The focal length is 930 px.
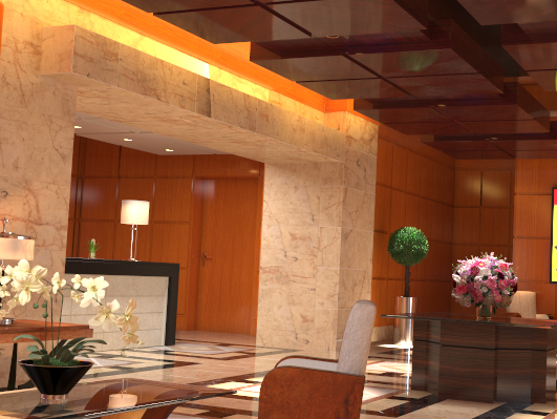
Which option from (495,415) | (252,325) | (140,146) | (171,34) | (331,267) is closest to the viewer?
(495,415)

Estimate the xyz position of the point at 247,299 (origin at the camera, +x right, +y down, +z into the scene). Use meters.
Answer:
(-0.54, 1.55, 16.01)

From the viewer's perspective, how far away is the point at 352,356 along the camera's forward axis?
201 inches

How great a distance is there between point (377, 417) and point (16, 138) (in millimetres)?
3830

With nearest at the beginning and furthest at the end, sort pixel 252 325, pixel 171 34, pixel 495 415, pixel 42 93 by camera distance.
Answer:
pixel 495 415 → pixel 42 93 → pixel 171 34 → pixel 252 325

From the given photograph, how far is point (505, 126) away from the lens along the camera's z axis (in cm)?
1295

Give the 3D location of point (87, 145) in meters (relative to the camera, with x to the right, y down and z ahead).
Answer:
(-3.55, -1.19, 17.37)

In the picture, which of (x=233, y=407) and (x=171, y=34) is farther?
(x=171, y=34)

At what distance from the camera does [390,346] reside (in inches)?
587

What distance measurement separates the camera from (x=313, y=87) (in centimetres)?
1094

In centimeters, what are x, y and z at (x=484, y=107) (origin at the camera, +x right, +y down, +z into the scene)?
(259, -128, 1162)

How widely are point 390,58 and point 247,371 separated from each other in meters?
3.72

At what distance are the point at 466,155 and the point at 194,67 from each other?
714 cm

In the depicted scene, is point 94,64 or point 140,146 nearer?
point 94,64

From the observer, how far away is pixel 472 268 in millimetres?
9036

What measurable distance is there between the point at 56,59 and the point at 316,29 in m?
2.31

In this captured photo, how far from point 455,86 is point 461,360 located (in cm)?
334

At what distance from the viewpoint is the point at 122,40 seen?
367 inches

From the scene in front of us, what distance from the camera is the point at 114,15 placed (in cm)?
918

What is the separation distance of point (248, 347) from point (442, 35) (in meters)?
6.21

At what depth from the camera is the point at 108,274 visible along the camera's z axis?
1167 cm

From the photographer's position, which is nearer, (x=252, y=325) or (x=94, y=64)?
(x=94, y=64)

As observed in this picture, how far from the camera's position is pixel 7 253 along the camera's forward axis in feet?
22.3
